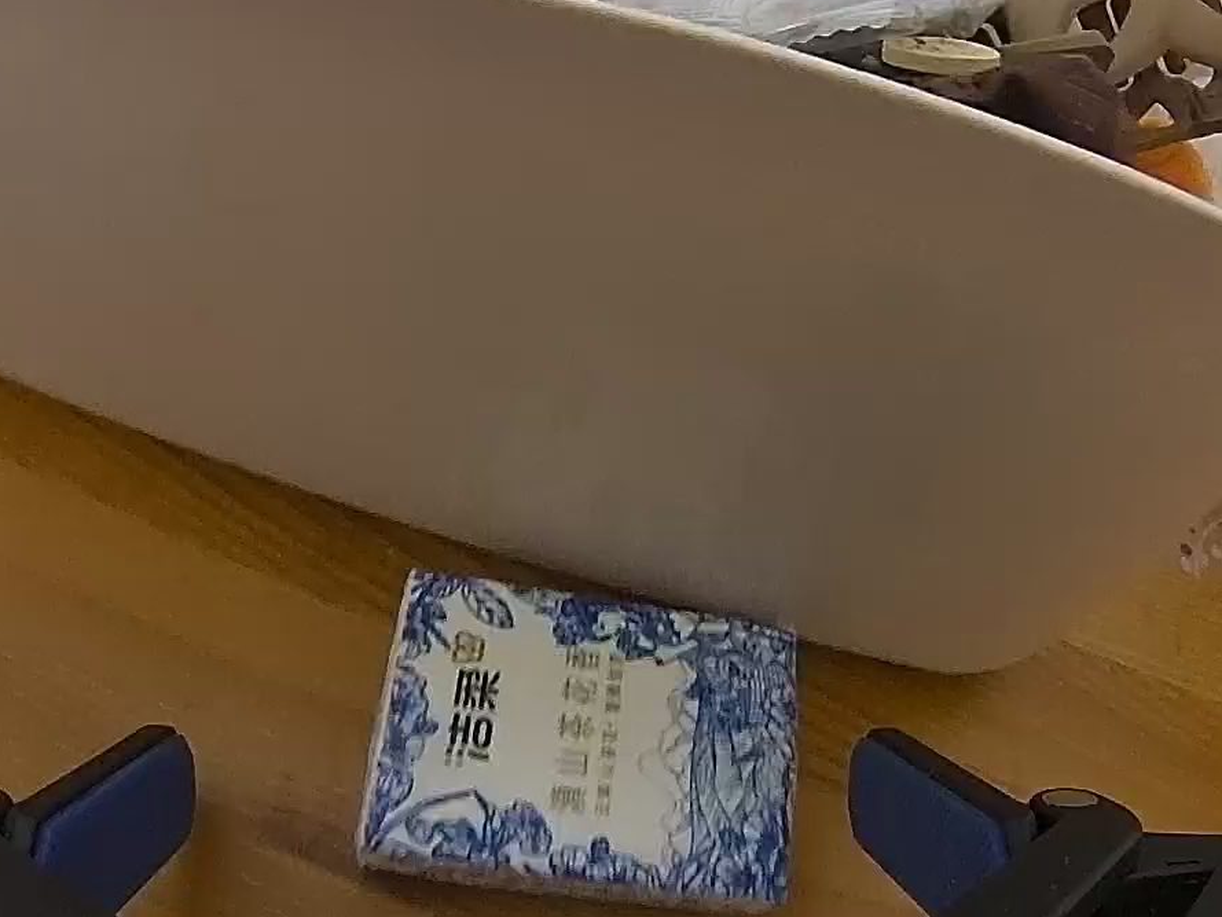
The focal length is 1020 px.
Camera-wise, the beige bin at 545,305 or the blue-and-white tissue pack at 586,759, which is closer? Should be the beige bin.
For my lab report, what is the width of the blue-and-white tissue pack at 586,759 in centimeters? 6.3 cm wide.
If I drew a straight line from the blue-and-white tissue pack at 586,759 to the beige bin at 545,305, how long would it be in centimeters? I'd say 6.6 cm.
